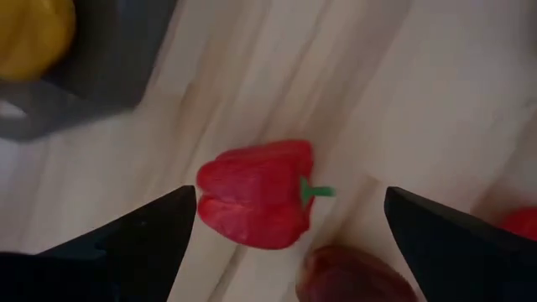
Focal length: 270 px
Along the approach axis, how far is the red pepper seen at (256, 193) ahead of the jaws? Give it in inches.
1.7 inches
How far must the arm move sideways so the gripper is aligned with the red pepper seen at (256, 193)? Give it in inches.
left 0.7 inches
